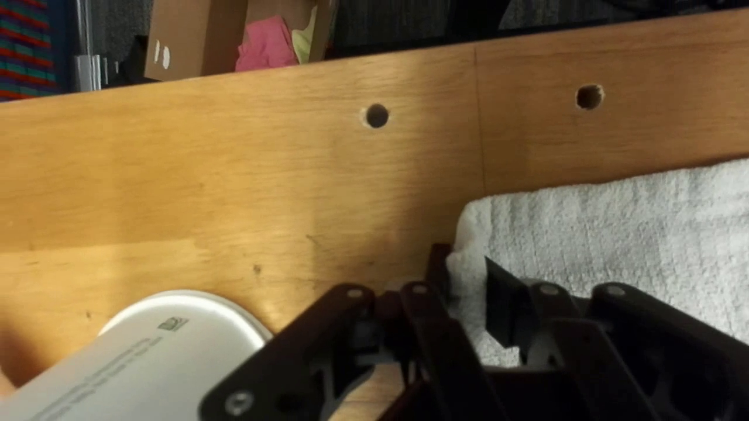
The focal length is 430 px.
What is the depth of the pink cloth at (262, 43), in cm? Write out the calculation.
Real size ≈ 13.6 cm
Edge pixels: (238, 48), (291, 39)
Size in the image = √((291 − 238)² + (48 − 39)²) = 54 px
Depth = focal length × real size ÷ size in the image = 430 × 13.6 ÷ 54 = 108.3 cm
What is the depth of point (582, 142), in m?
0.164
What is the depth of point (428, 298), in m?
0.123
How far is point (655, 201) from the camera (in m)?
0.154
